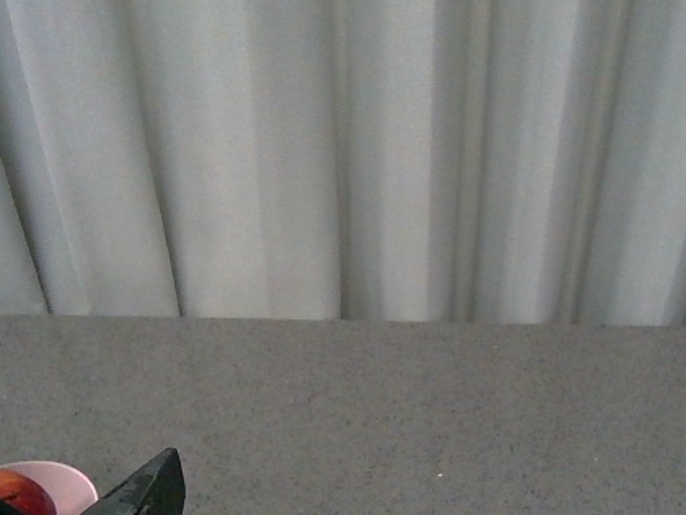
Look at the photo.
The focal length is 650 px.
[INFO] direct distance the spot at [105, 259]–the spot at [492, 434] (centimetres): 42.1
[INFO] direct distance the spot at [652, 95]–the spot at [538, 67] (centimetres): 11.7
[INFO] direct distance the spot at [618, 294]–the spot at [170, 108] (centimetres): 50.2
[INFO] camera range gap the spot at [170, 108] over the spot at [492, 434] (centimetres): 10.0
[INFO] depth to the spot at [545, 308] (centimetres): 69.5
